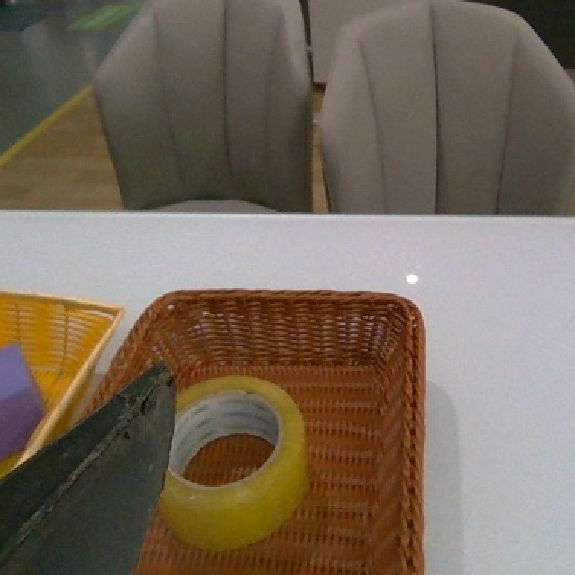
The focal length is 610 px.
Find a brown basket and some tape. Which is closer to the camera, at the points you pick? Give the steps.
Brown basket: at (343, 353), depth ≈ 54.2 cm
Tape: at (232, 516), depth ≈ 38.6 cm
Compare the depths: 38.6 < 54.2
Closer to the camera: tape
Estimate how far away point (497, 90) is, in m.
1.032
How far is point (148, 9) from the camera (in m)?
1.185
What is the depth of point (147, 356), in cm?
50.4
